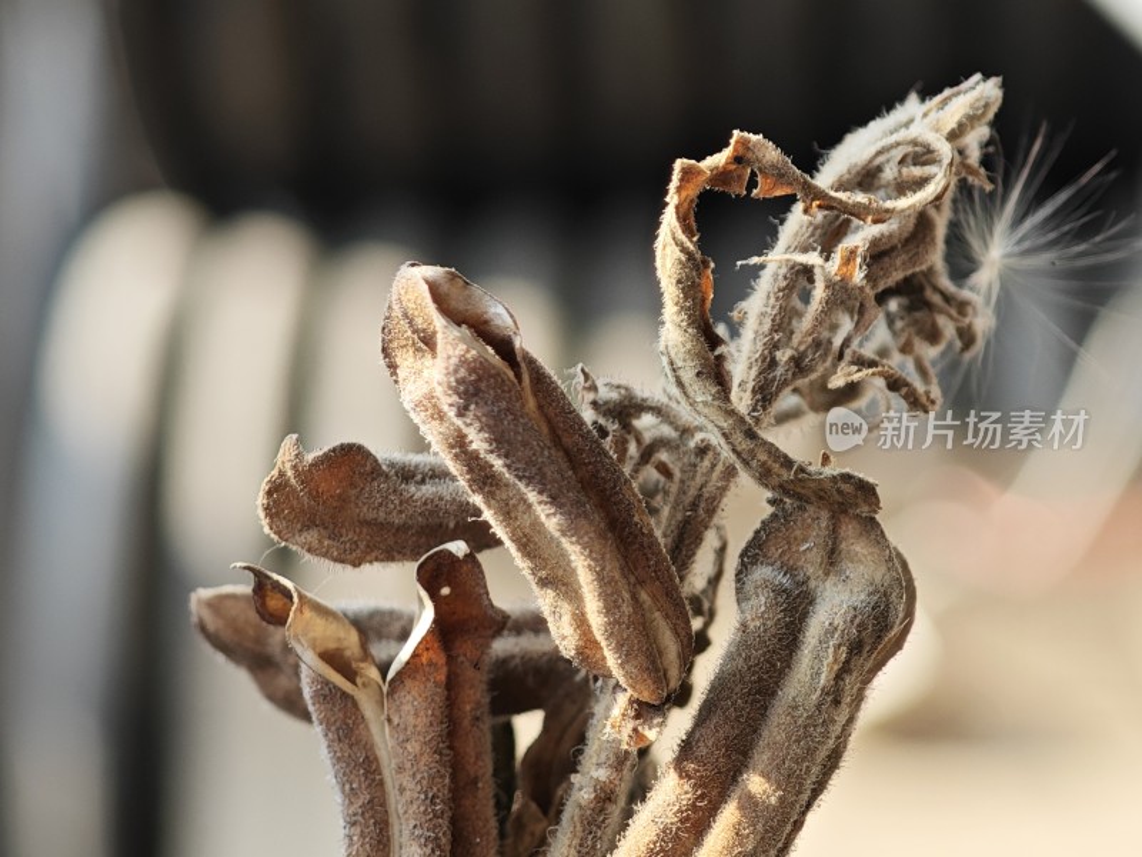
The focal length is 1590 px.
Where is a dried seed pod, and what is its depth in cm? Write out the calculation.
Pixel: (537, 479)
Edges: (404, 269), (674, 684)
Apparent size = √((674 - 404)² + (684 - 269)²) = 495 px
Real size ≈ 2.5 cm
Distance = focal length · real size / apparent size = 1590 · 2.5 / 495 = 8.0 cm
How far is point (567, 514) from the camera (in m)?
0.079
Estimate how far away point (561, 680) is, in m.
0.103
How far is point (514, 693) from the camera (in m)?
0.102
